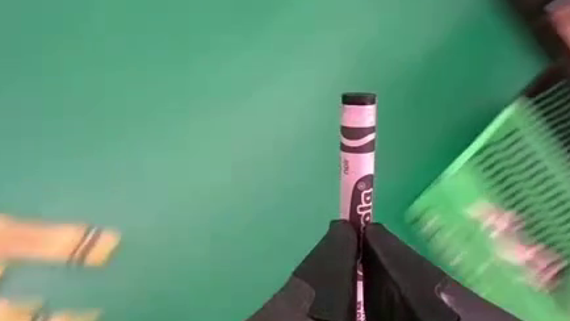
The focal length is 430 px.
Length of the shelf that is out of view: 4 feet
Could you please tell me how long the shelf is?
The shelf is 4 feet long.
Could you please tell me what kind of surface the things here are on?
A plain green surface
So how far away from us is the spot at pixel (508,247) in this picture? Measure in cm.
approximately 30.4 cm
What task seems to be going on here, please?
A gripper seems to be picking up or moving a crayon.
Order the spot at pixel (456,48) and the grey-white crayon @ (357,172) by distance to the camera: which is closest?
the grey-white crayon @ (357,172)
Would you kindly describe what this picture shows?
A dark gripper is at a pale crayon with a black tip over a green surface, with blurry orange crayon-like objects at the left and a slatted bright green container at the right.
